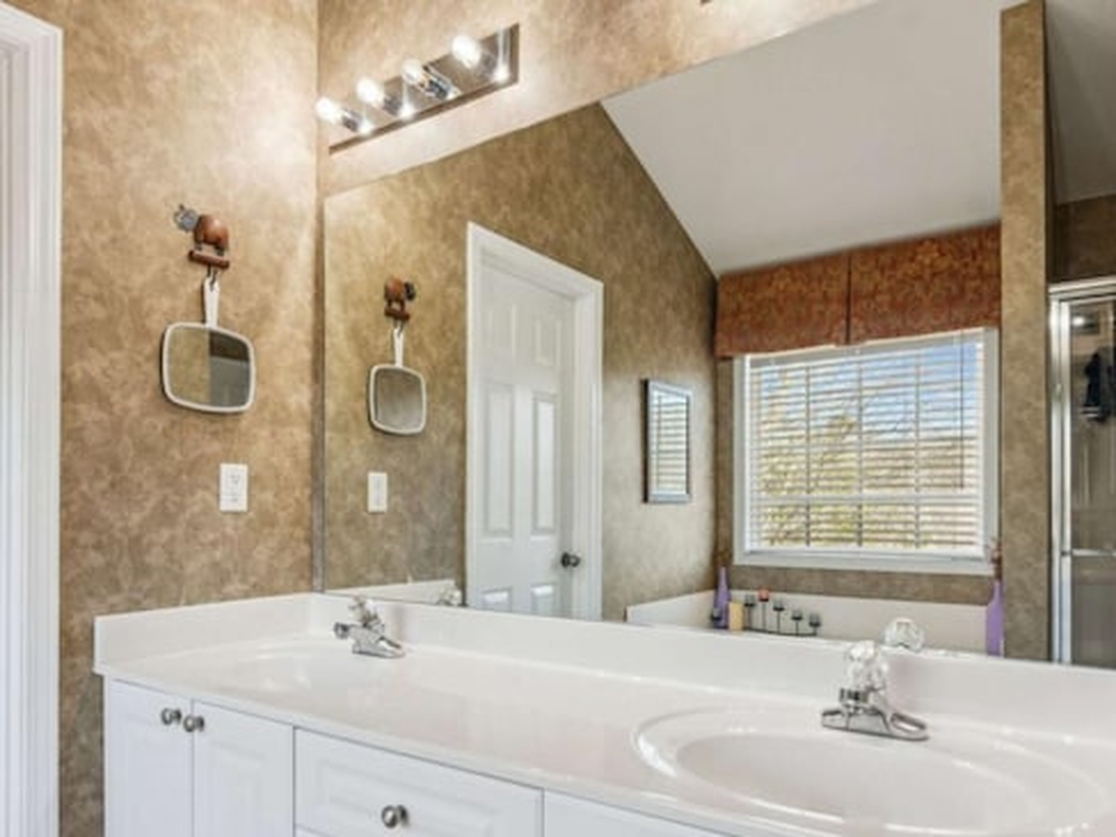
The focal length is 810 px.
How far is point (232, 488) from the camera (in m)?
1.896
